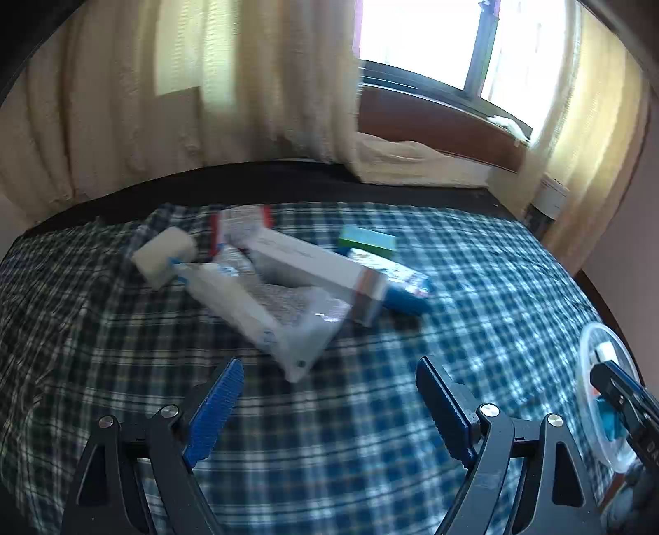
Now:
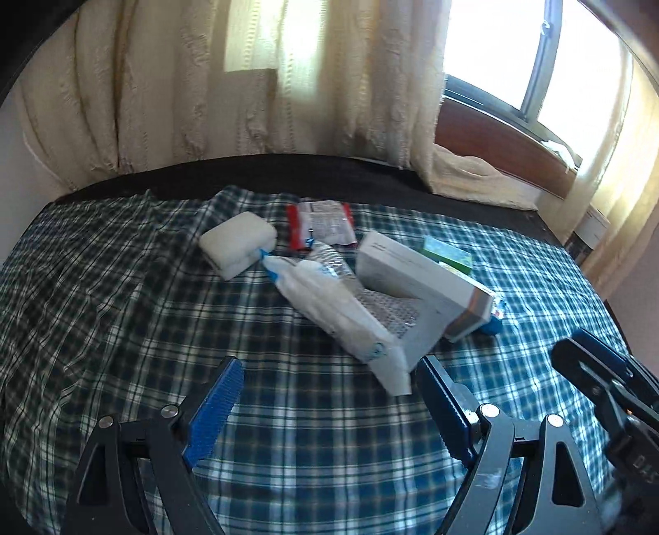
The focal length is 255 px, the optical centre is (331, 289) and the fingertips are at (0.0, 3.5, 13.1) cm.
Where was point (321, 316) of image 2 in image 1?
[222, 313]
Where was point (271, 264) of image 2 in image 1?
[180, 270]
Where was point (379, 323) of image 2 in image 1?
[269, 313]
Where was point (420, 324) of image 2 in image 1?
[311, 310]
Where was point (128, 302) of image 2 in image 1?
[78, 318]
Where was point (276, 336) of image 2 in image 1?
[192, 334]
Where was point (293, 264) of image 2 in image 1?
[197, 268]
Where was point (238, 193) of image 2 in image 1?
[171, 210]
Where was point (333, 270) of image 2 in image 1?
[233, 269]
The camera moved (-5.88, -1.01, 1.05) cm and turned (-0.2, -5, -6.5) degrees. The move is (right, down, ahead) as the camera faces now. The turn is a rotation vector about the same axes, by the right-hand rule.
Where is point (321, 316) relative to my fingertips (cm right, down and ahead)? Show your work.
Match in image 1: (222, 313)
Lens distortion: too large to triangulate
Depth ≈ 17.1 cm
Right of the camera = (x - centre x) · depth / focal length = (321 - 331) · 17.1 / 255 = -0.7 cm
Down from the camera = (y - centre y) · depth / focal length = (316 - 289) · 17.1 / 255 = 1.8 cm
From the fingertips = (right, down, depth) - fingertips = (-0.7, 1.8, 17.1) - (0.0, 3.5, 13.1) = (-0.7, -1.7, 4.0) cm
If I closed now, would that point be between the fingertips? no
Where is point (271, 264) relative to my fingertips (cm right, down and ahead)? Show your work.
Match in image 1: (180, 270)
Lens distortion: too large to triangulate
Depth ≈ 17.6 cm
Right of the camera = (x - centre x) · depth / focal length = (271 - 331) · 17.6 / 255 = -4.1 cm
Down from the camera = (y - centre y) · depth / focal length = (264 - 289) · 17.6 / 255 = -1.7 cm
From the fingertips = (right, down, depth) - fingertips = (-4.1, -1.7, 17.6) - (0.0, 3.5, 13.1) = (-4.1, -5.2, 4.5) cm
If I closed now, would that point be between the fingertips? no
